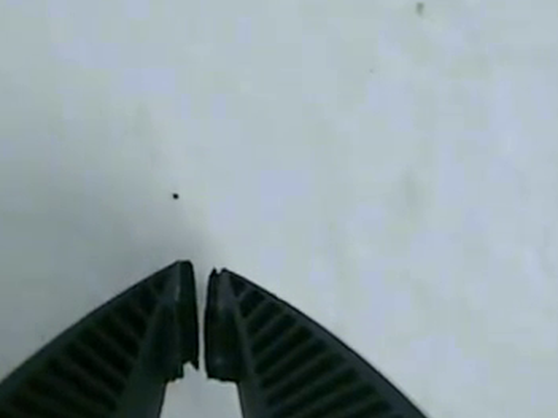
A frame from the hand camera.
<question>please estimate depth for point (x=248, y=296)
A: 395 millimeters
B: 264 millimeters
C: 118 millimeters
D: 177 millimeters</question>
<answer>C</answer>
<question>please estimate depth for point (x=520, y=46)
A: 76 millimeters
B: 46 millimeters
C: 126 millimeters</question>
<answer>C</answer>
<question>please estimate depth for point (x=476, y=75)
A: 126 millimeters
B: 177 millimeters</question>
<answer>A</answer>
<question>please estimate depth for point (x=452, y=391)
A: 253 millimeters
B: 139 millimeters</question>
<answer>B</answer>
